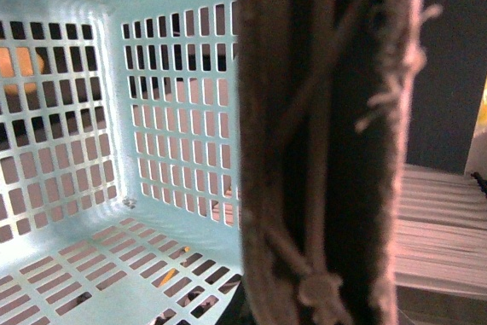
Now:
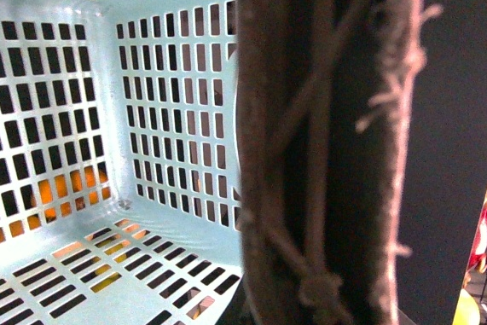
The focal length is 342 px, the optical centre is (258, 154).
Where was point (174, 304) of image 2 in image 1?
[178, 302]
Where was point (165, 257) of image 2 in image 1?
[170, 256]
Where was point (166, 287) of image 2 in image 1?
[171, 285]
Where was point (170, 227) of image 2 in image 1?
[174, 226]
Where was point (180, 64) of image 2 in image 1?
[185, 64]
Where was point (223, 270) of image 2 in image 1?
[228, 270]
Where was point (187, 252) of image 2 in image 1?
[191, 251]
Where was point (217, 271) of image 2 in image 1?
[222, 270]
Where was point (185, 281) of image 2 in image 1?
[189, 280]
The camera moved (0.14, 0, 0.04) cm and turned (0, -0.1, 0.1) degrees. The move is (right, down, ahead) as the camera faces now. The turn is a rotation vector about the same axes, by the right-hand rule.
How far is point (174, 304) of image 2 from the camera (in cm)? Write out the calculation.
Same point in image 1: (178, 302)
Lens distortion: small
Without the rotation = (178, 302) rotated by (0, 0.1, -0.1) degrees = (179, 302)
Disparity in x = 179 - 174 = 5 px, too small to triangulate
Depth ≈ 25.4 cm
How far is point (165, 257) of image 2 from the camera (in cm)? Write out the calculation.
Same point in image 1: (170, 256)
Lens distortion: small
Without the rotation = (170, 256) rotated by (0, 0.1, -0.1) degrees = (171, 256)
Disparity in x = 171 - 165 = 6 px, too small to triangulate
Depth ≈ 30.1 cm
